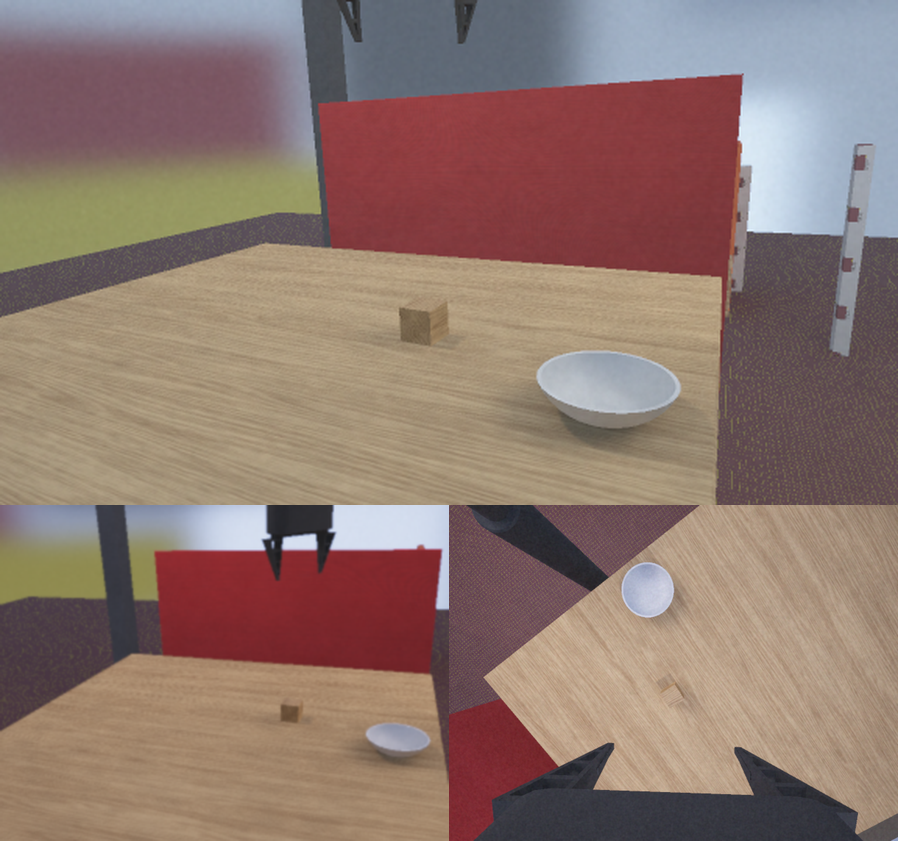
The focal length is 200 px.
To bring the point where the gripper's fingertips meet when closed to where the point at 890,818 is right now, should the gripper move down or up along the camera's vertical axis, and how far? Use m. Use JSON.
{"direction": "down", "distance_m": 0.734}

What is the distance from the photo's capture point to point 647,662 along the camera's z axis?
0.398 m

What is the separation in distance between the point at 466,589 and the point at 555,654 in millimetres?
1226

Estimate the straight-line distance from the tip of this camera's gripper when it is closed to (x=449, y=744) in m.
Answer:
0.631

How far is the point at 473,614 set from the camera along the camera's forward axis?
3.659ft

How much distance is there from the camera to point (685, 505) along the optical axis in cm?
100.2

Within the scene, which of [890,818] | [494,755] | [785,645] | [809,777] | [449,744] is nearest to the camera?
[785,645]

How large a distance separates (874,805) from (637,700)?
566 millimetres

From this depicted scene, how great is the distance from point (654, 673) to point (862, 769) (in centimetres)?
48.9

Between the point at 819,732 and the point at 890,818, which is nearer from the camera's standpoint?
the point at 819,732

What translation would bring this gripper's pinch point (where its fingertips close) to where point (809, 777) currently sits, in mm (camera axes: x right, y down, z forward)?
(293, 172, 284)

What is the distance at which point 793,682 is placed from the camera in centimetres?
39.5

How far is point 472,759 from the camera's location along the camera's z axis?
0.483 meters

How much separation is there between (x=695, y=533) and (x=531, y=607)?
3.671 feet

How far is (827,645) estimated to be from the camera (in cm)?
38.2

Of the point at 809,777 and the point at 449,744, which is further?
the point at 449,744

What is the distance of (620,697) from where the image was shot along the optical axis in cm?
41.0

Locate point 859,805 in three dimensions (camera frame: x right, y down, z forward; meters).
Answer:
(0.409, 0.292, 0.431)

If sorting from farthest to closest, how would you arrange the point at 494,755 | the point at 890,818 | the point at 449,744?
the point at 890,818, the point at 494,755, the point at 449,744

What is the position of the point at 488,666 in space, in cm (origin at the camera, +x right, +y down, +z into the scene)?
(-109.1, -3.9, 115.8)

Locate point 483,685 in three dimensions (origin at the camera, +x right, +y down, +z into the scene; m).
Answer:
(-1.142, 0.078, 1.176)

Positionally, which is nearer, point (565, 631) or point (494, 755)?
point (565, 631)

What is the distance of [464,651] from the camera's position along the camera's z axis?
1.149m

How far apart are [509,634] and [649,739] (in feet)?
3.908

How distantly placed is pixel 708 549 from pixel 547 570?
1082 mm

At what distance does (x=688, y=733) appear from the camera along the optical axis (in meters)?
0.417

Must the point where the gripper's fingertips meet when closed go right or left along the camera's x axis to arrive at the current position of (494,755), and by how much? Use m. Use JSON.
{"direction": "left", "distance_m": 0.483}
